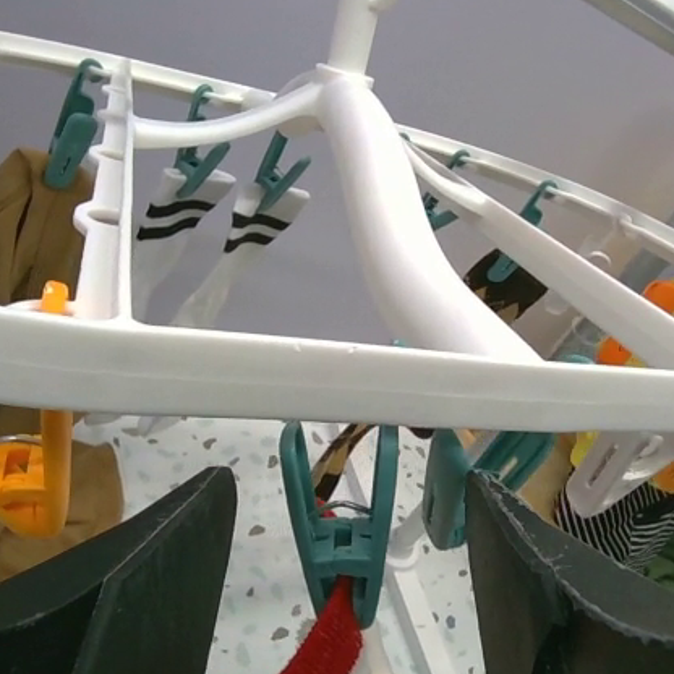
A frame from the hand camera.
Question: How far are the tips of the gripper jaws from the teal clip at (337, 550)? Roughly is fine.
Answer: 2 cm

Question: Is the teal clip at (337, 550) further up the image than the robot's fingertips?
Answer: no

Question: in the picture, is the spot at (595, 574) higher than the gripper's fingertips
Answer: no

